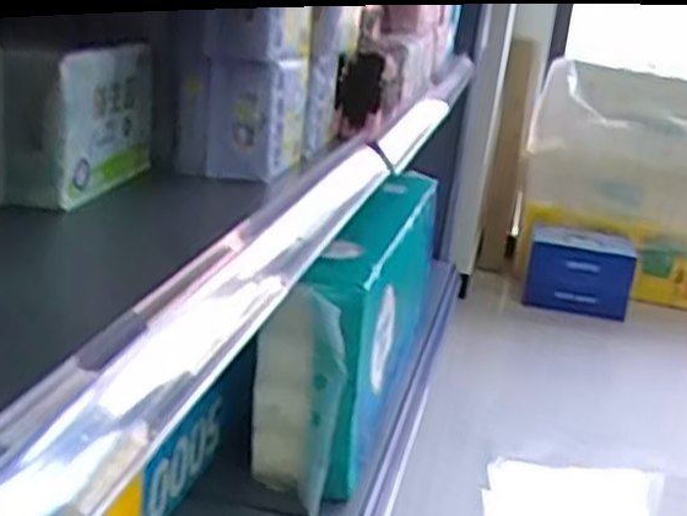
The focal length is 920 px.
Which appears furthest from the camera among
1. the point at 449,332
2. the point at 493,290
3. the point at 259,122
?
the point at 493,290

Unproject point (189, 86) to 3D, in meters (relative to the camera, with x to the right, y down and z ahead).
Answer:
(-0.126, -0.140, 0.758)

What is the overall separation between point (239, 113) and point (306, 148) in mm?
134

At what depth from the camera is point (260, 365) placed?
115.7 cm

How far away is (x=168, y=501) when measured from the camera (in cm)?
112.7

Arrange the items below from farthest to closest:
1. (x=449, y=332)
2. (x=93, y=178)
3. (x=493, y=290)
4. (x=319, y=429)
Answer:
(x=493, y=290) → (x=449, y=332) → (x=319, y=429) → (x=93, y=178)

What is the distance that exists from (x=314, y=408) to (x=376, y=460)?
0.171 metres

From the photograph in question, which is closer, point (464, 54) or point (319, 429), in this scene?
point (319, 429)

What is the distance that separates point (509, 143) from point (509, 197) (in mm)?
185

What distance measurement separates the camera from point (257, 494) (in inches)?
47.61

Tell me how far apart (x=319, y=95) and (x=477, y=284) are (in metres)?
1.872

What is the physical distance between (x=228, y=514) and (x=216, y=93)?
63.8 centimetres

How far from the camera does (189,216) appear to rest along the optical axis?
80.3cm

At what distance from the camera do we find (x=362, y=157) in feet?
3.394

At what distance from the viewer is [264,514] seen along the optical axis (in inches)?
47.14

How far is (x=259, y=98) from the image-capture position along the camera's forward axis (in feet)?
2.487

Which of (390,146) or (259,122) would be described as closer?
(259,122)

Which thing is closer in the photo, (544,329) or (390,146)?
(390,146)

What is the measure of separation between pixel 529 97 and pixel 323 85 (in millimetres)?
1839

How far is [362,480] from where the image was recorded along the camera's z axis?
4.038 feet

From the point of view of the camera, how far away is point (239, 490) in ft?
3.968

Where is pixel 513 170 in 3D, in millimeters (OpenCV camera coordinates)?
(529, -273, 2871)

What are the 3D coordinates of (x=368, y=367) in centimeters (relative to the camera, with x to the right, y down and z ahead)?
(3.4, 15.0, 126.1)
